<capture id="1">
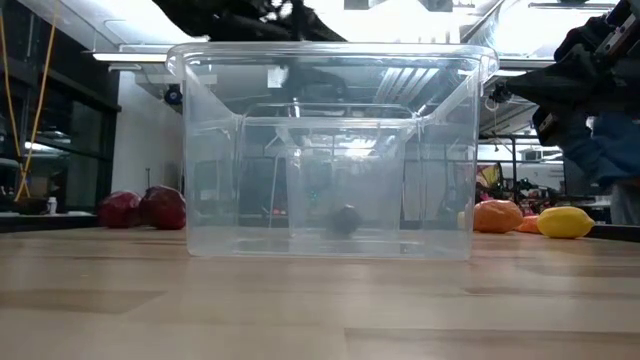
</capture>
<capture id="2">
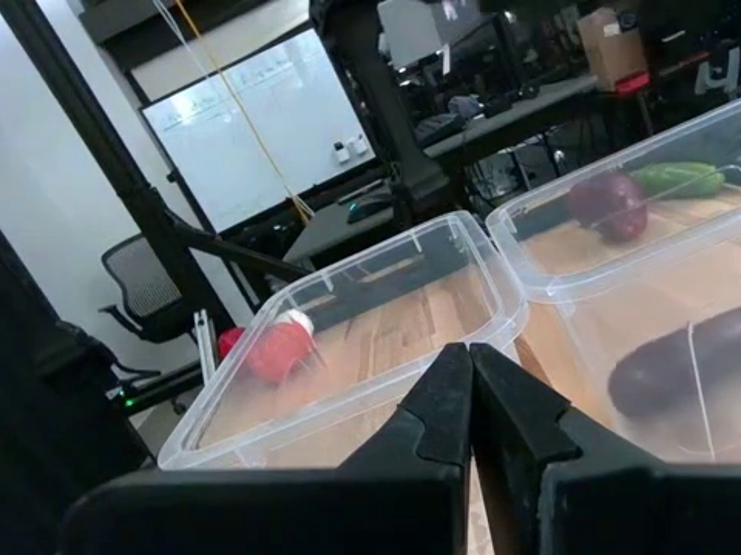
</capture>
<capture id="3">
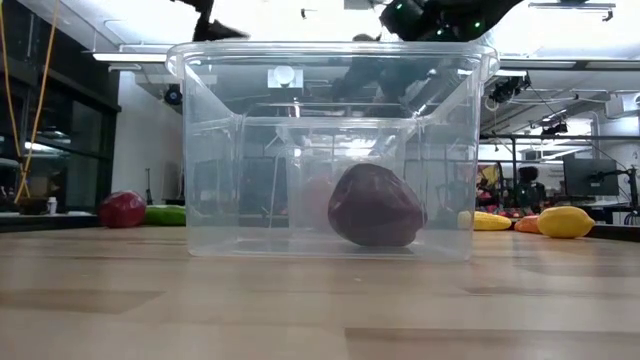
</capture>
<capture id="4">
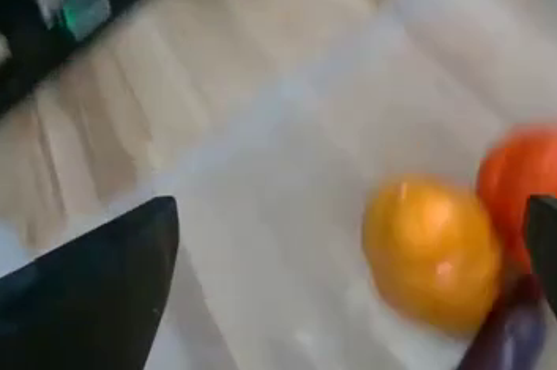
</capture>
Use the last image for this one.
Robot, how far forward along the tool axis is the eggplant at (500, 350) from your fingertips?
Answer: ~88 mm
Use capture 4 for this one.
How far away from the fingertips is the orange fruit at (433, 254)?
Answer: ~124 mm
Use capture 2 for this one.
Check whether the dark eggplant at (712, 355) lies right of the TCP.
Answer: yep
